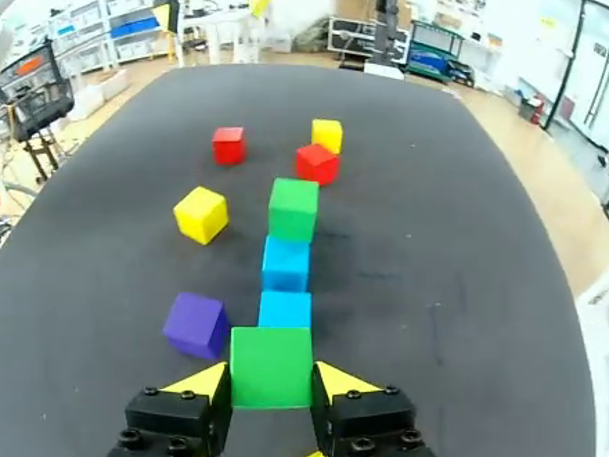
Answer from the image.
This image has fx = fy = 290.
[request] What distance separates pixel column 377, row 229 from the camera (m)? Digits only.
[reply] 0.26
[request] Does the camera see pixel column 141, row 164 from a shorter distance than the green cube at column 270, row 367? Write 1 for yes and 0 for no.
[reply] 0
[request] What's the straight distance from pixel column 276, row 15 over to the green cube at column 270, row 367 (m)? Digits only.
[reply] 4.08
[request] What's the camera depth reading for pixel column 93, row 112 (m)? Digits only.
[reply] 2.15
[request] Quick sanity check: pixel column 266, row 442 more than 0.06 m out from the camera? Write 1 for yes and 0 for no.
[reply] 1
[request] Please report the distance between the lens and pixel column 418, row 369. [m] Digits only.
[reply] 0.17
